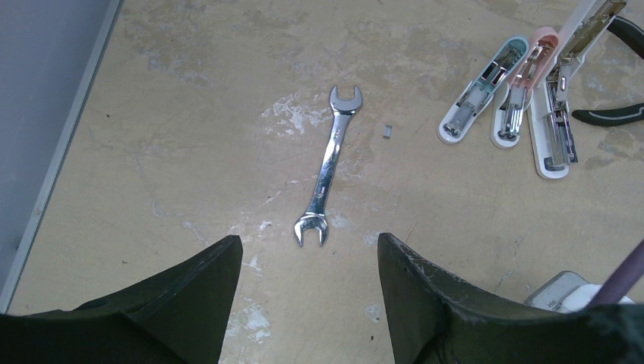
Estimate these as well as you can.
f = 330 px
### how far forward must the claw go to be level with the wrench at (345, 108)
About 21 centimetres.

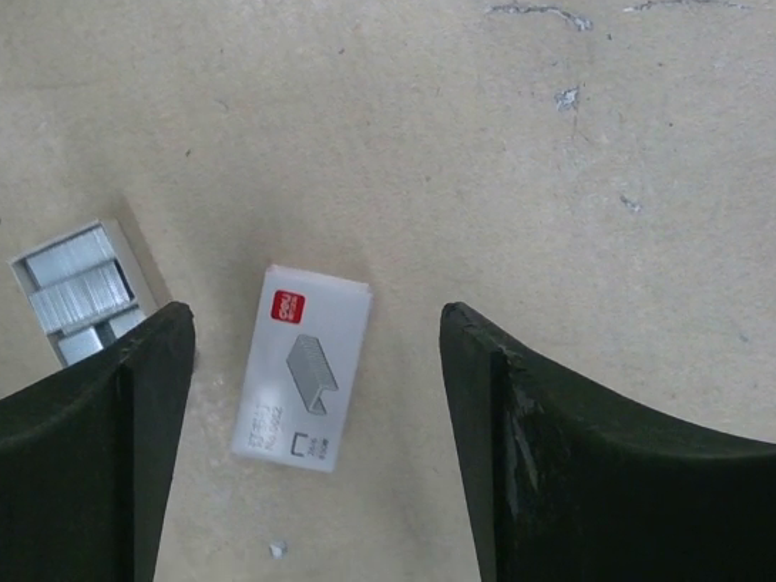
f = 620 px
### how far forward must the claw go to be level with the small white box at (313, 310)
About 1 centimetre.

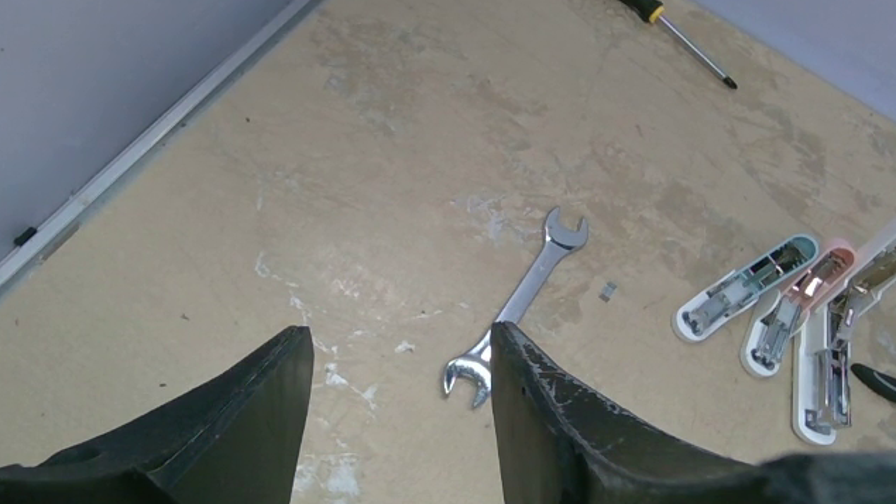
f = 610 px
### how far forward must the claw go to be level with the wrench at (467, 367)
About 12 centimetres.

